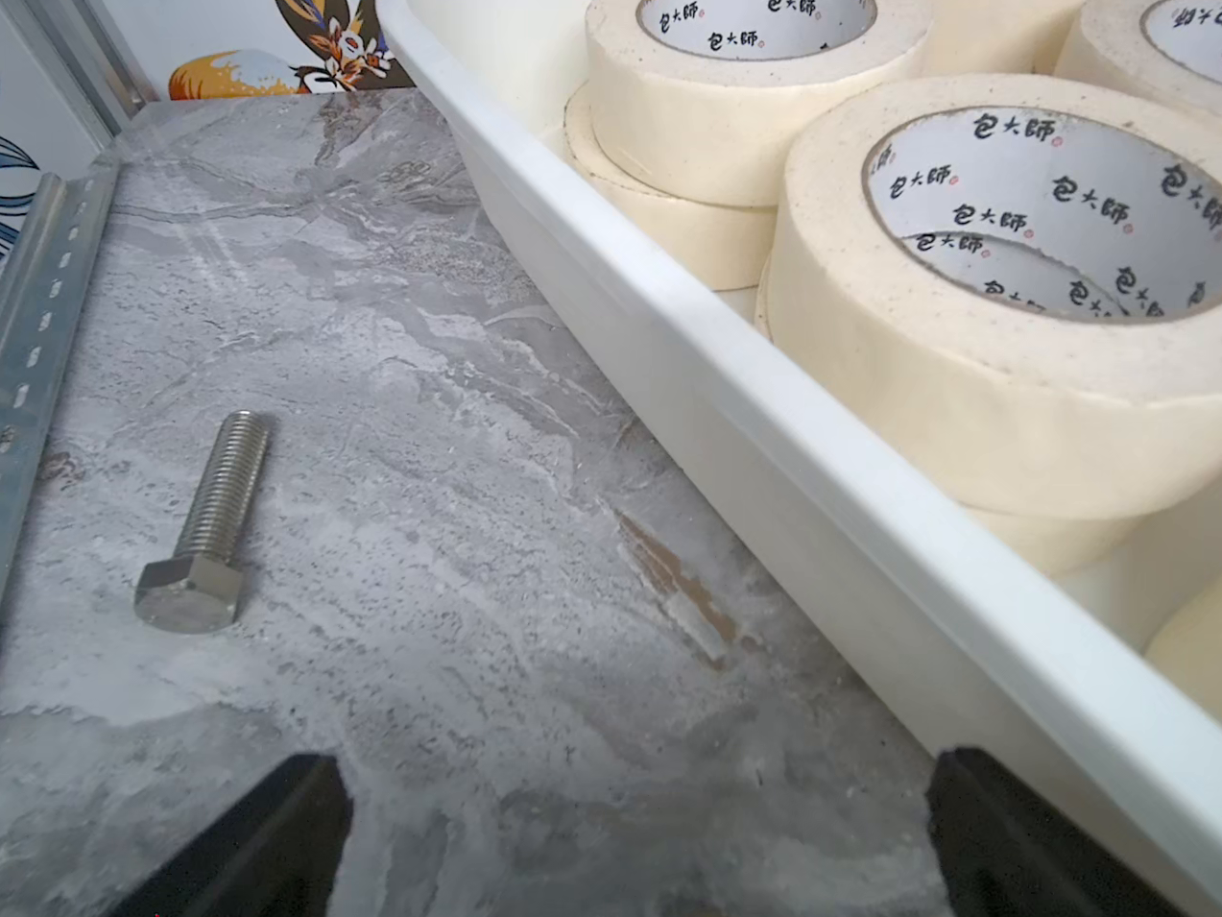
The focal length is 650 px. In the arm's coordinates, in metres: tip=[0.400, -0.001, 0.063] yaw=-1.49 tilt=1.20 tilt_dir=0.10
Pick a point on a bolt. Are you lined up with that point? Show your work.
Bolt: pixel (186, 591)
Spot straight below the gripper: (646, 866)
Gap right in the image ≈ -0.115 m
Gap up in the image ≈ 0.052 m
Image right, in the arm's axes = (cos(yaw), sin(yaw)) = (cos(-1.49), sin(-1.49)) = (0.081, -0.997)
Image up, in the arm's axes = (-sin(yaw), cos(yaw)) = (0.997, 0.081)
Move = gap right × image right + gap up × image up = -0.115 × (0.081, -0.997) + 0.052 × (0.997, 0.081) = (0.043, 0.119) m
Target = tip + move = (0.400, -0.001) + (0.043, 0.119) = (0.443, 0.118) m
Distance to move = √(0.043² + 0.119²) = 0.127 m
Lined up (within 0.02 m)? 0.127 ≥ 0.02, so no
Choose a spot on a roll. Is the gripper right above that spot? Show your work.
Roll: pixel (737, 36)
Spot straight below the gripper: (646, 866)
Gap right in the image ≈ 0.035 m
Gap up in the image ≈ 0.219 m
Image right, in the arm's axes = (cos(yaw), sin(yaw)) = (cos(-1.49), sin(-1.49)) = (0.081, -0.997)
Image up, in the arm's axes = (-sin(yaw), cos(yaw)) = (0.997, 0.081)
Move = gap right × image right + gap up × image up = 0.035 × (0.081, -0.997) + 0.219 × (0.997, 0.081) = (0.221, -0.017) m
Target = tip + move = (0.400, -0.001) + (0.221, -0.017) = (0.621, -0.018) m
Distance to move = √(0.221² + (-0.017)²) = 0.222 m
Lined up (within 0.02 m)? 0.222 ≥ 0.02, so no
